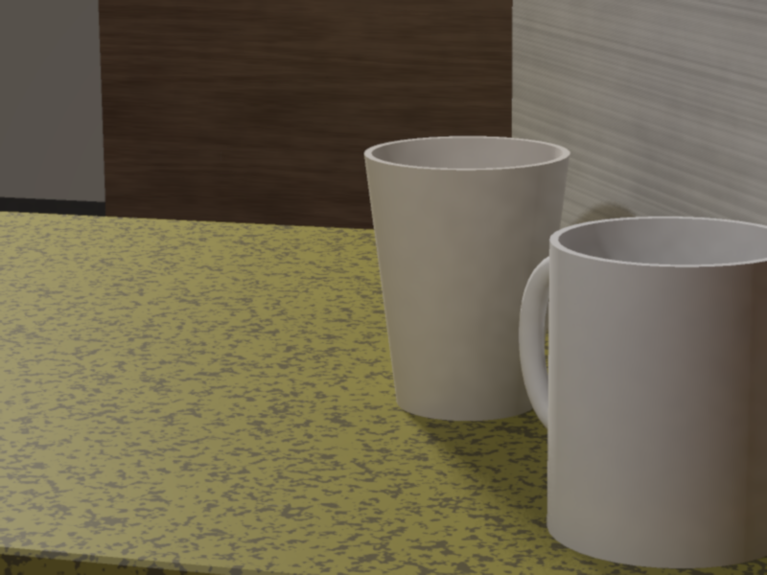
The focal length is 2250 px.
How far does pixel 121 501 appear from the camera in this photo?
0.87m

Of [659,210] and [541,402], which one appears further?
[659,210]

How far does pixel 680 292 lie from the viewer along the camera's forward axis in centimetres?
77.3

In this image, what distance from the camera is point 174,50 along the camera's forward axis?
166.9cm

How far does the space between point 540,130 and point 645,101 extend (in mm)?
125

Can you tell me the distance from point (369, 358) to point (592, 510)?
0.972 feet

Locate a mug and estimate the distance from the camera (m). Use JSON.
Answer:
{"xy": [653, 388], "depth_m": 0.782}

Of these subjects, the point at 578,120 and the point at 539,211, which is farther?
the point at 578,120

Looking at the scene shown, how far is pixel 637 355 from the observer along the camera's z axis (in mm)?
782

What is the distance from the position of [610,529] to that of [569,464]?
28 mm

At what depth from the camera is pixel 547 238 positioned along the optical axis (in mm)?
971

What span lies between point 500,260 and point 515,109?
0.21 metres

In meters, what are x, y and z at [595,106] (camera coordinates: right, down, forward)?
(0.100, -0.085, 1.060)

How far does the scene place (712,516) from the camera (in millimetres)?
792

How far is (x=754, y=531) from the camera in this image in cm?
80.1

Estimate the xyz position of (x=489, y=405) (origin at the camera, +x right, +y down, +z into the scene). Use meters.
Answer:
(0.046, 0.051, 0.978)

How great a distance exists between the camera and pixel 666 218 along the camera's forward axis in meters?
0.86

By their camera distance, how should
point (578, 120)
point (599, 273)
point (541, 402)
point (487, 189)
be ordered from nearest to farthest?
point (599, 273) < point (541, 402) < point (487, 189) < point (578, 120)
